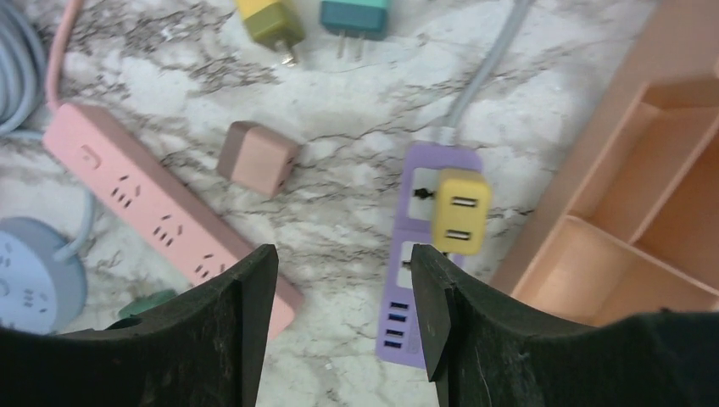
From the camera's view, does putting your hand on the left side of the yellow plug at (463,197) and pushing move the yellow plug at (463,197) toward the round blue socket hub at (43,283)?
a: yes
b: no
b
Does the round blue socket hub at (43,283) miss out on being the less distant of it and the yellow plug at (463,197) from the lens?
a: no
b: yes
b
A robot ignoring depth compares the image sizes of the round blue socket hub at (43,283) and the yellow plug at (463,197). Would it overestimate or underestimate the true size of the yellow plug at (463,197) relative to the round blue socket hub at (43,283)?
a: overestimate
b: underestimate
a
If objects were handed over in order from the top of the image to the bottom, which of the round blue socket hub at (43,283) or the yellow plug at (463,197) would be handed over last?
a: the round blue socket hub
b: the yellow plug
a
